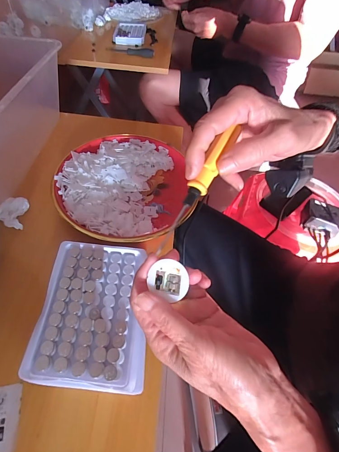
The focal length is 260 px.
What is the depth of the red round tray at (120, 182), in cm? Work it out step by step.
Edges: (52, 188), (186, 188)
Actual span ≈ 21.0 cm
Apparent span = 186 - 52 = 134 px
Distance = focal length × actual span / apparent span = 260 × 21.0 / 134 = 40.7 cm
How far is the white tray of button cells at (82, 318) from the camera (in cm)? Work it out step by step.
Edges: (82, 242), (82, 389)
Actual span ≈ 14.5 cm
Apparent span = 389 - 242 = 147 px
Distance = focal length × actual span / apparent span = 260 × 14.5 / 147 = 25.6 cm
